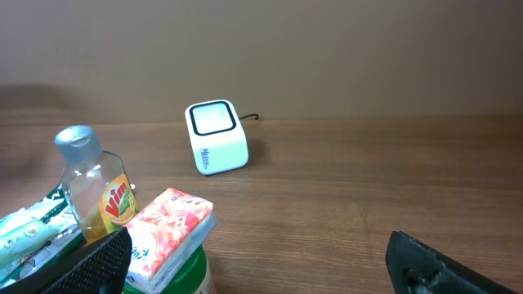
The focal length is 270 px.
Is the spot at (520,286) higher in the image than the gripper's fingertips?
No.
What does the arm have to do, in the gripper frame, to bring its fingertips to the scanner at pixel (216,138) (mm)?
In the end effector's own frame, reaching the scanner at pixel (216,138) takes a move of 70 millimetres to the left, 95 millimetres down and 323 millimetres forward.
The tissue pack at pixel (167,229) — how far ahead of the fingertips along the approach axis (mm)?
Something like 74 millimetres.
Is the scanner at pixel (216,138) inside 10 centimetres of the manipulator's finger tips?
No
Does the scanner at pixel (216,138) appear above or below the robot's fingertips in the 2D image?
In the 2D image, the scanner at pixel (216,138) is above the robot's fingertips.
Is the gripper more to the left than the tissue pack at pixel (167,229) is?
No
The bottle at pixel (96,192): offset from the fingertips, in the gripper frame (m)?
In the end effector's own frame, reaching the bottle at pixel (96,192) takes a move of 0.148 metres to the left, 0.067 metres down and 0.128 metres forward.
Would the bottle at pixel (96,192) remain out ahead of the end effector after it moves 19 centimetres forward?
No
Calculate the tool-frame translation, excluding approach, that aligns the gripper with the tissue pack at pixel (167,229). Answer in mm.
It's 65 millimetres to the left and 61 millimetres down.
